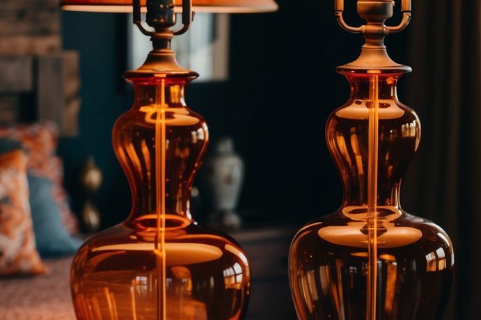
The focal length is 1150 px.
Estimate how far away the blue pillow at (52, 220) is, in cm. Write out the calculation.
Edges: (28, 172), (68, 256)
Physical size ≈ 32.4 cm
Apparent size = √((68 − 28)² + (256 − 172)²) = 93 px
Depth = focal length × physical size ÷ apparent size = 1150 × 32.4 ÷ 93 = 400.6 cm
